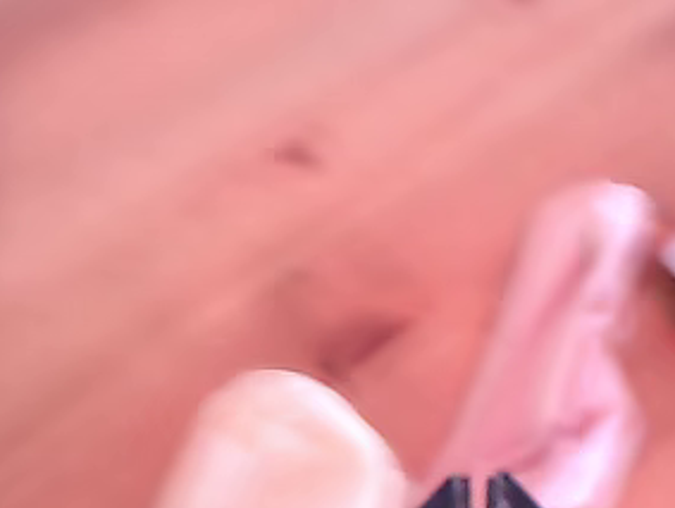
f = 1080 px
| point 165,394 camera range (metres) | 0.418 |
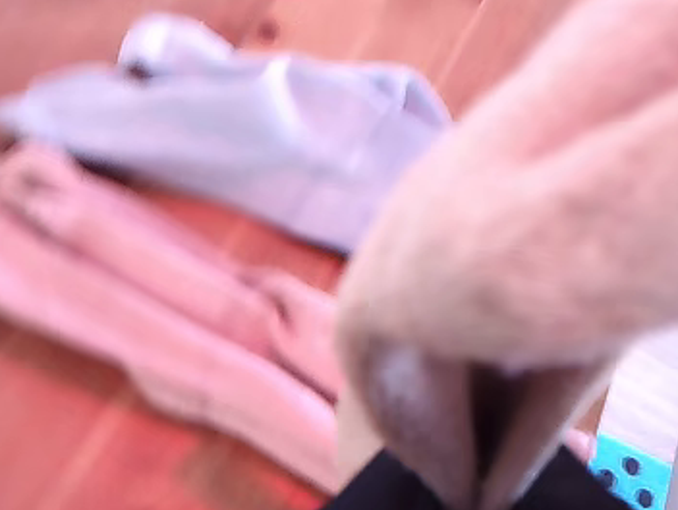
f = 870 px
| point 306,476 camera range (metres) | 0.325 |
